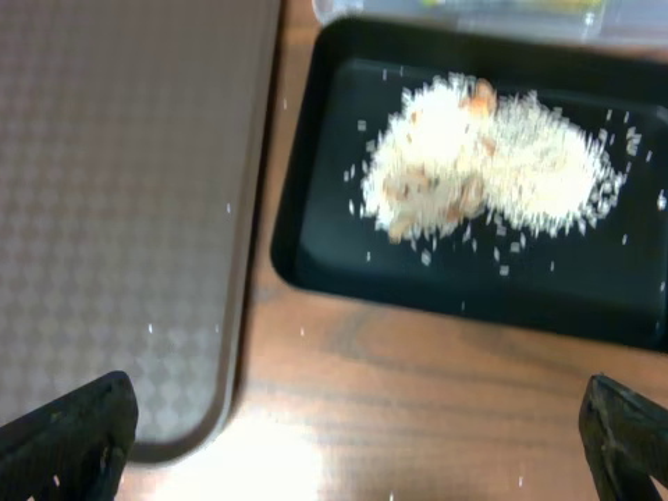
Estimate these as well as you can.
Is the camera more than 200 millimetres away from point column 259, row 70? Yes
Judge whether point column 78, row 269 lies more than 170 millimetres away from the camera. Yes
Work out how far point column 393, row 177 is from the camera's viewpoint. Answer in mm. A rough figure will do. Roughly 310 millimetres
What's the camera depth reading for point column 253, row 423? Answer in mm. A rough figure will do. Roughly 292 millimetres
What's the camera depth reading for point column 199, row 95? Answer in mm. A rough figure will do. Roughly 332 millimetres
